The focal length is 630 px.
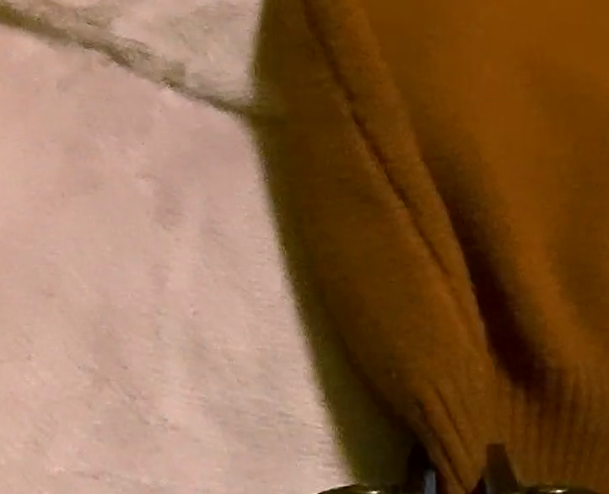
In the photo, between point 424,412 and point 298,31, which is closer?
point 424,412

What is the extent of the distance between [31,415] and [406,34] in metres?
0.147

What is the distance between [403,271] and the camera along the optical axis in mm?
150

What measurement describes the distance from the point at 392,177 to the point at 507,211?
0.037m

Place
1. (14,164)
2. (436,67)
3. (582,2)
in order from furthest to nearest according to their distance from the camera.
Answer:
(582,2) → (436,67) → (14,164)

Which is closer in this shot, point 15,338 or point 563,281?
point 15,338

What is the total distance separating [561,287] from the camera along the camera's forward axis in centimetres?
16.8

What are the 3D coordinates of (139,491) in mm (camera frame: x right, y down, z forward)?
(-41, 56, 139)

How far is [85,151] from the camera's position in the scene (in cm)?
16.7

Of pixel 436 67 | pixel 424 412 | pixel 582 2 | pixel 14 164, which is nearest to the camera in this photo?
pixel 424 412

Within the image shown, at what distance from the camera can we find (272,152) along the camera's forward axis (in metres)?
0.182

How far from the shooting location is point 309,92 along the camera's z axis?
0.166 metres

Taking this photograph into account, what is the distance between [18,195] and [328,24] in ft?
0.306

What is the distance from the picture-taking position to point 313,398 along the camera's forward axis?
158 millimetres

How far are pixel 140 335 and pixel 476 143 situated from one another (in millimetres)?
104

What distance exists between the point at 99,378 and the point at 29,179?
5.6 cm

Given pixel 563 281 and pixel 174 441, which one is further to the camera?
pixel 563 281

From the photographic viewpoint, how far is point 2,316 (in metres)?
0.144

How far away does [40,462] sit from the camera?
13.6cm

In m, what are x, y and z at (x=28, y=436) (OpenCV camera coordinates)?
(-0.068, 0.042, 0.136)

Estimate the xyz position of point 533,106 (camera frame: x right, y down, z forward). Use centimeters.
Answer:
(6.9, -4.5, 18.3)

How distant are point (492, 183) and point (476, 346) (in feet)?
0.158

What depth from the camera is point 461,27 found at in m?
0.189
